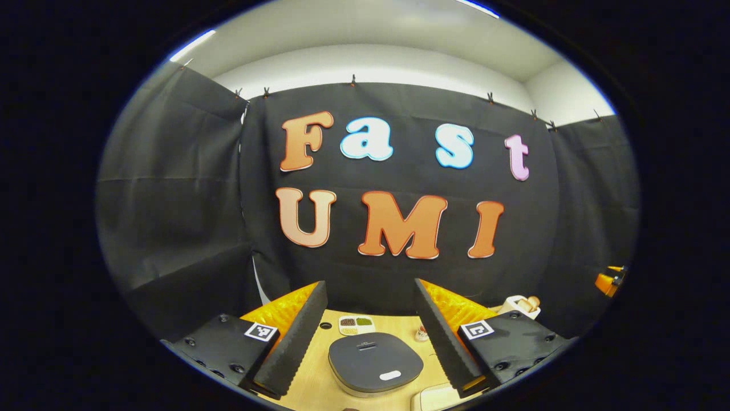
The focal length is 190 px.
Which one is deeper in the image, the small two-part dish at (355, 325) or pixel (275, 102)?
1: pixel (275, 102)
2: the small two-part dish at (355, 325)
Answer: 1: pixel (275, 102)
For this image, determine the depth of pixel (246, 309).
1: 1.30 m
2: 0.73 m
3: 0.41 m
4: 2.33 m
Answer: 2: 0.73 m
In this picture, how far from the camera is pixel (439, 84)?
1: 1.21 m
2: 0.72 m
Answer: 2: 0.72 m
